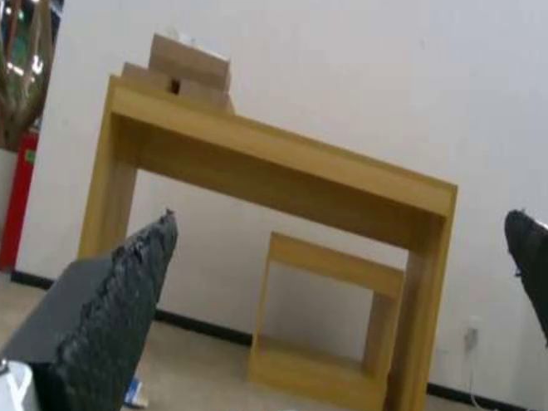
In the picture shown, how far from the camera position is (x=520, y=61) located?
2164 millimetres

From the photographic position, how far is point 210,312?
210.8 cm

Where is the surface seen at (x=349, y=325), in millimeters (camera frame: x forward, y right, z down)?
(2104, 408, 478)

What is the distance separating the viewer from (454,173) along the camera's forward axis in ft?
7.031

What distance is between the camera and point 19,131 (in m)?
2.453

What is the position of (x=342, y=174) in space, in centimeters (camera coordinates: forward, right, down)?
(153.9, 26.6, -9.0)

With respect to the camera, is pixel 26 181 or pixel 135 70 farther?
pixel 26 181

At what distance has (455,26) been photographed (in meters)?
2.164

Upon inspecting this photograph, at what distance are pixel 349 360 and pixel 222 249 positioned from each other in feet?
2.578

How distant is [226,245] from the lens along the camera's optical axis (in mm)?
2143

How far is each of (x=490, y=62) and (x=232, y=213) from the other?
61.33 inches

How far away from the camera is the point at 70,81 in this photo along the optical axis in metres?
2.147

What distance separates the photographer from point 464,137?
2149mm

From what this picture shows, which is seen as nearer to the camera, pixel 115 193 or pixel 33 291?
pixel 115 193

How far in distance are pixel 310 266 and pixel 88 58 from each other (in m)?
1.413

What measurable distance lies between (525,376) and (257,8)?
2122 mm

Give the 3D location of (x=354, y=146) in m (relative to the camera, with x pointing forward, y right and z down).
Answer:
(2.144, 0.434, -0.239)

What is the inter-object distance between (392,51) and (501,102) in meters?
0.662

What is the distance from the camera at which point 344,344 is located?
6.872 feet

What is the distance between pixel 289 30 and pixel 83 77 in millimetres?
1068

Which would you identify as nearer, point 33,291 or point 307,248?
point 307,248
